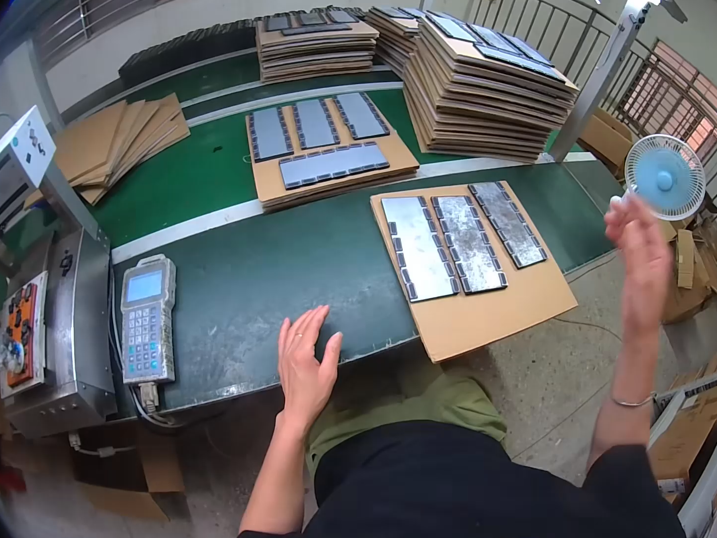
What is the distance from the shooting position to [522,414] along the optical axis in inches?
39.84

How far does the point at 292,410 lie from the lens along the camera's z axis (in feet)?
1.123

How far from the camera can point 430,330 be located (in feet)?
1.403

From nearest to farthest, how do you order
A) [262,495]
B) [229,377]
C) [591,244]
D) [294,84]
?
1. [262,495]
2. [229,377]
3. [591,244]
4. [294,84]

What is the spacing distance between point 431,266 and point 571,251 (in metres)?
0.346

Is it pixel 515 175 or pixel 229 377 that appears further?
pixel 515 175

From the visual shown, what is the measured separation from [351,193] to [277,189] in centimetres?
13.5

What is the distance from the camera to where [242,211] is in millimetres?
517

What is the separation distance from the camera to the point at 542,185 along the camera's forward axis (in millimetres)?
619

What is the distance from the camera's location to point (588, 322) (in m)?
1.223

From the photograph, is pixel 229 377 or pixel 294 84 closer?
pixel 229 377

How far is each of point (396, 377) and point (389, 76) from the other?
33.47 inches

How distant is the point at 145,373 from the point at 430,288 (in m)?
0.453

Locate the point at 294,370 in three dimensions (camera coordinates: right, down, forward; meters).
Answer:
(-0.080, 0.124, 0.356)

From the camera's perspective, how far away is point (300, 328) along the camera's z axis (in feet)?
1.318

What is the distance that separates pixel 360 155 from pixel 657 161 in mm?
673

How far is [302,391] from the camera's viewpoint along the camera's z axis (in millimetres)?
348

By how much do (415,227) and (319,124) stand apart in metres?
0.318

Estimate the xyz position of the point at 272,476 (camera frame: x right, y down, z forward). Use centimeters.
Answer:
(-11.9, 26.2, 31.4)

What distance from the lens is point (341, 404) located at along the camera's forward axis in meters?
0.518

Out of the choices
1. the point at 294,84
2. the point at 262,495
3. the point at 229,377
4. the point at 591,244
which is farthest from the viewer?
the point at 294,84

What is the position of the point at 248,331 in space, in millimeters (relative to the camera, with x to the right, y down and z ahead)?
(-163, 90, 424)

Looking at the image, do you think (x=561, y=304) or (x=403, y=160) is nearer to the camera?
(x=561, y=304)
